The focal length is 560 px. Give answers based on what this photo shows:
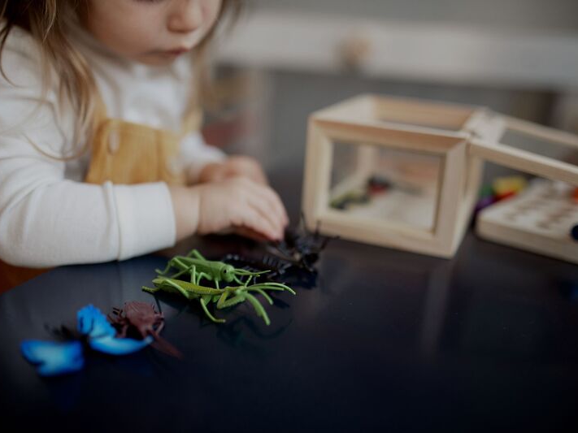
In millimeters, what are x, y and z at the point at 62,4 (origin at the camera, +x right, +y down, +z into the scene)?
(-234, -219, 571)

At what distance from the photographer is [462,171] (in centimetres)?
59

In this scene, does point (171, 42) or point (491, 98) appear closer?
point (171, 42)

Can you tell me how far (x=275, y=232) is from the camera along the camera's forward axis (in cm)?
61

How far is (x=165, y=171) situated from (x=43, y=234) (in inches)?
8.9

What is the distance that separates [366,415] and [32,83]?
0.47 meters

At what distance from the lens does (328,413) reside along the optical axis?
35 cm

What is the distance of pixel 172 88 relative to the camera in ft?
2.72

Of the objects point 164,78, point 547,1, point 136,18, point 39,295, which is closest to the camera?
point 39,295

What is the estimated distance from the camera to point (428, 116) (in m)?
0.78

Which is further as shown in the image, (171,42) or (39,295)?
(171,42)

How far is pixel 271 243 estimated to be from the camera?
607 mm

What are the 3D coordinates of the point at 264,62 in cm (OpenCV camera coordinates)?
(-8, -48, 175)

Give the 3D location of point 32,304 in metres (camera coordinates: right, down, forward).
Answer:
(-0.21, 0.07, 0.46)

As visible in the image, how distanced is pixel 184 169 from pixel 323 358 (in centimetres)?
52

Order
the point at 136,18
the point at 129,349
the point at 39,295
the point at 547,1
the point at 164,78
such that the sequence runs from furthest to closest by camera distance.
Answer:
1. the point at 547,1
2. the point at 164,78
3. the point at 136,18
4. the point at 39,295
5. the point at 129,349

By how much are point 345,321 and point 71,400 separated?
0.22m

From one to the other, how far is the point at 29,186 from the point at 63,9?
195 millimetres

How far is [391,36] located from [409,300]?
1253 millimetres

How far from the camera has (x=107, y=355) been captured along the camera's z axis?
40 cm

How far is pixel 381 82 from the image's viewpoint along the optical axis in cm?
178

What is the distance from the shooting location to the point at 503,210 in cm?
71
